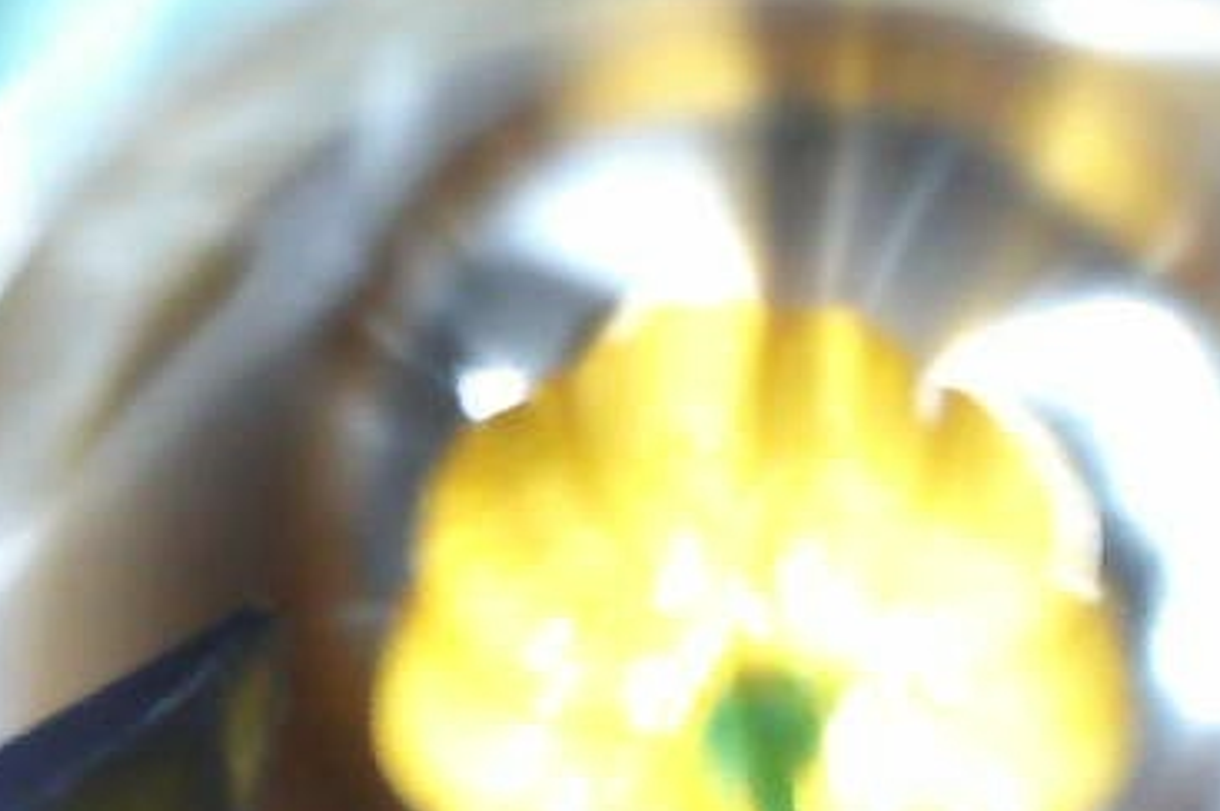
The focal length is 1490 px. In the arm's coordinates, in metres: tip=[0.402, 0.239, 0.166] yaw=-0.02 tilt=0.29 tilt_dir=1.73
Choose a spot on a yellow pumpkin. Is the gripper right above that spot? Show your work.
Yellow pumpkin: pixel (759, 663)
Where the gripper would land: (822, 571)
Error right in the picture: about -0.006 m
Error up in the picture: about -0.009 m
Picture right, in the arm's axes = (cos(yaw), sin(yaw)) = (cos(-0.02), sin(-0.02)) = (1.000, -0.020)
Picture up, in the arm's axes = (-sin(yaw), cos(yaw)) = (0.020, 1.000)
Move = error right * picture right + error up * picture up = -0.006 * (1.000, -0.020) + (-0.009) * (0.020, 1.000) = (-0.006, -0.009) m
Goal = tip + move = (0.402, 0.239) + (-0.006, -0.009) = (0.396, 0.230) m
Length of the move = sqrt((-0.006)^2 + (-0.009)^2) = 0.011 m
Lined up (within 0.02 m)? 0.011 < 0.02, so yes
